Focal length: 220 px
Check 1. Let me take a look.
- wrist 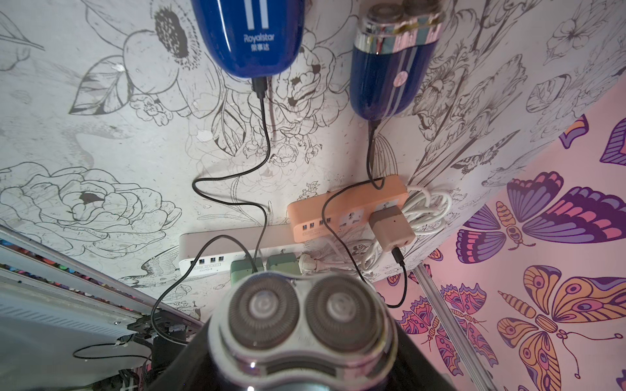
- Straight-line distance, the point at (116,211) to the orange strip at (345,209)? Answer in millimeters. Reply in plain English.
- It comes to 239 mm.
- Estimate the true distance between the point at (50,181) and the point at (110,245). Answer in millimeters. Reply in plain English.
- About 97 mm apart.
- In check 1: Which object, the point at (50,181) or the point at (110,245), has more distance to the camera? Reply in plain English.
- Farther: the point at (110,245)
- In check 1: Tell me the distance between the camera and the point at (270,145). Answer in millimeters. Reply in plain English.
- Maybe 185 mm.
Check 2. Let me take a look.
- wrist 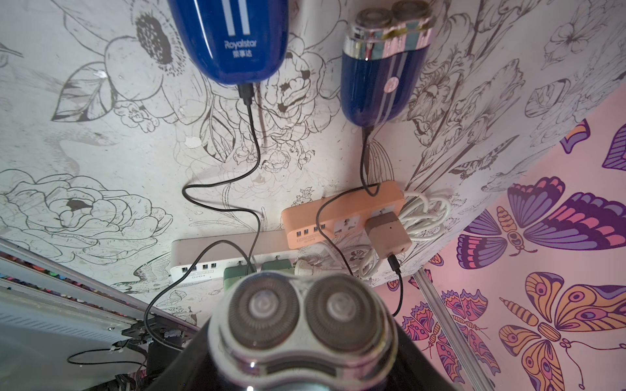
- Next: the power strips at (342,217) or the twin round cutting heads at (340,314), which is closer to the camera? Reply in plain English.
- The twin round cutting heads is nearer the lens.
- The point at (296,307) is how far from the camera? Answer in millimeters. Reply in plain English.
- 65 mm.
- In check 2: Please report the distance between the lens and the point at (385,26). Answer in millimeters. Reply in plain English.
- 124 mm.
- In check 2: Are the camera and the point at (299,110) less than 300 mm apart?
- Yes
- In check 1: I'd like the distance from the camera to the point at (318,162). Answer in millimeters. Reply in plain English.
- I'd estimate 239 mm.
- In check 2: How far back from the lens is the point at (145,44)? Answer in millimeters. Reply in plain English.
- It's about 123 mm away.
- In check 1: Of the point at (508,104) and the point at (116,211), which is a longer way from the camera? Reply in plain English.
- The point at (508,104), it's more distant.
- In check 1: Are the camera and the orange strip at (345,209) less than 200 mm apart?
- No
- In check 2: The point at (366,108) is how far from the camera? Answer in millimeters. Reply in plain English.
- About 159 mm from the camera.
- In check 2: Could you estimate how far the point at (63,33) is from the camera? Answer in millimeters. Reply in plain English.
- Depth: 111 mm.
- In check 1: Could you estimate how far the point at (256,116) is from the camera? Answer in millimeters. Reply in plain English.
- Looks like 178 mm.
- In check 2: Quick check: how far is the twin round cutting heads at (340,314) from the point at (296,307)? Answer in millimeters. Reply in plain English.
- Approximately 13 mm.
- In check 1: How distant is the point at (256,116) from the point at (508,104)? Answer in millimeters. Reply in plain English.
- Best guess: 298 mm.
